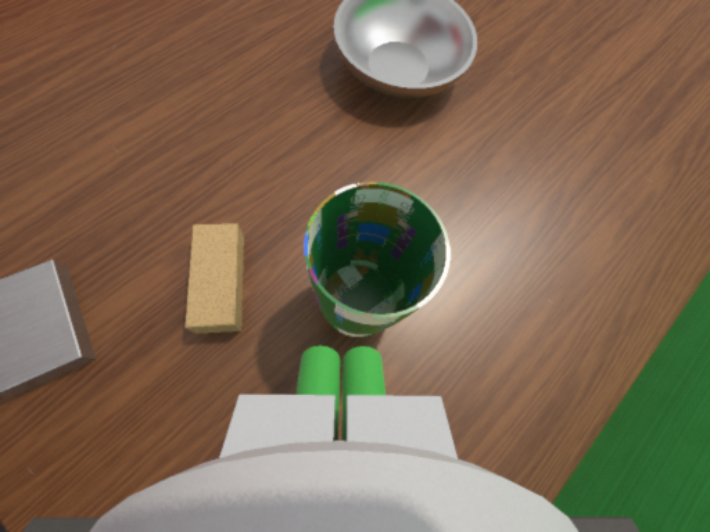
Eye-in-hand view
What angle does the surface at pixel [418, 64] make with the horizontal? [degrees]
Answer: 0°.
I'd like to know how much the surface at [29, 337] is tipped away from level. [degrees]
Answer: 0°.
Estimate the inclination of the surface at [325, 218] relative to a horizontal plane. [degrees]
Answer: 88°.
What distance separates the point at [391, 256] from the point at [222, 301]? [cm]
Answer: 11 cm.
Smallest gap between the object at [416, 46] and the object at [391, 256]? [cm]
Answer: 13 cm.
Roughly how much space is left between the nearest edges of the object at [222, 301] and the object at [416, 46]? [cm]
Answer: 15 cm.
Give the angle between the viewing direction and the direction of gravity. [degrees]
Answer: 20°.
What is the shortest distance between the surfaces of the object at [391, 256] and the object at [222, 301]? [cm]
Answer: 5 cm.
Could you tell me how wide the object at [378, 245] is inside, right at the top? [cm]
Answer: 7 cm.
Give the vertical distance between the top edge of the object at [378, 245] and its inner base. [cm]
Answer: 10 cm.
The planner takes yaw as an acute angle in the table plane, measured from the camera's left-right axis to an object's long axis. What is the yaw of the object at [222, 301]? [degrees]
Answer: 86°.
